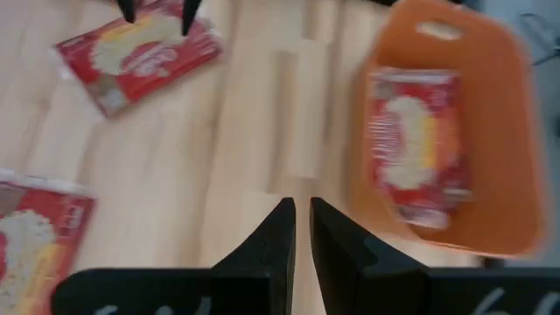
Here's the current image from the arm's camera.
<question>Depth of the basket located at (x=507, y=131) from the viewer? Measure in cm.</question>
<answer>Its depth is about 33.7cm.</answer>
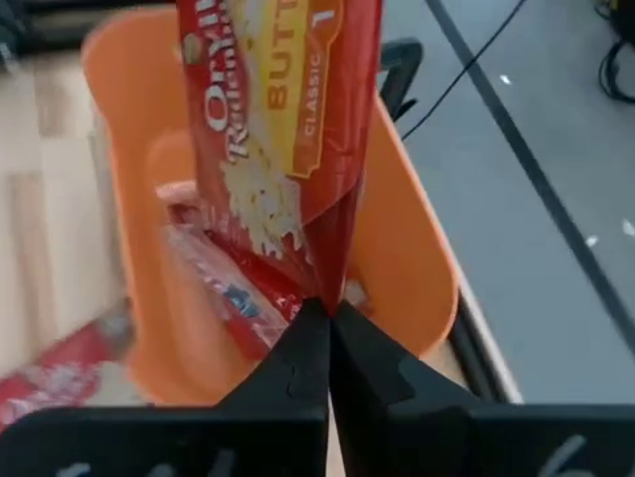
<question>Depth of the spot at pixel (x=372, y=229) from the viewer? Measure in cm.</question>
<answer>Its depth is about 32.0cm.</answer>
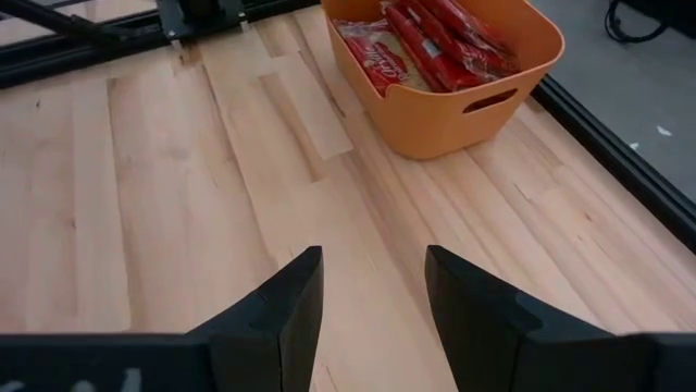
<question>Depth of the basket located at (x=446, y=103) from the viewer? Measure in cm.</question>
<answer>Its depth is about 31.3cm.</answer>
